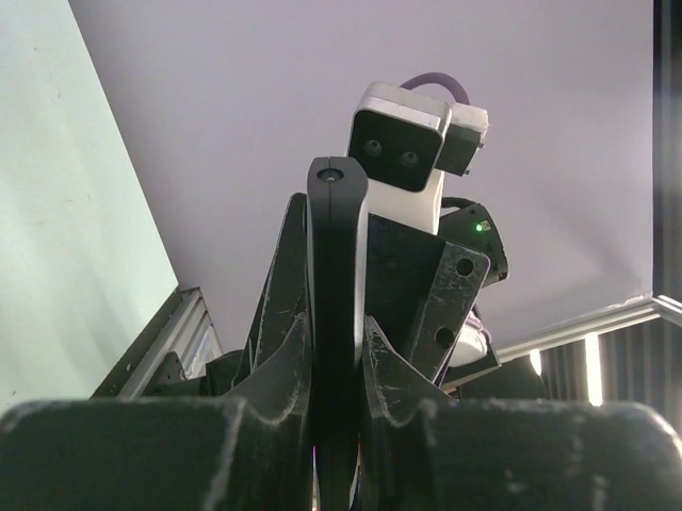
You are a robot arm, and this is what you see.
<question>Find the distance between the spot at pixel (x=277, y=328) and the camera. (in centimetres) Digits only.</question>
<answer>17.7</answer>
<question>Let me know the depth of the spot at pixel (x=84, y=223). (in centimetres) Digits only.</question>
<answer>45.7</answer>
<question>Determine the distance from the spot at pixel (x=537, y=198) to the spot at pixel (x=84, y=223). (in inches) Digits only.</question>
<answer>29.0</answer>
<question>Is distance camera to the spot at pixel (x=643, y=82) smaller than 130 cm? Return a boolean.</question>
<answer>True</answer>
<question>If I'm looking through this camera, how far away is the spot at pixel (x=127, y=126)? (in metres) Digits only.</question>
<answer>0.672</answer>
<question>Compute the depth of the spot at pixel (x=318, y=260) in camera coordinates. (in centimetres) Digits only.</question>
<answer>8.8</answer>
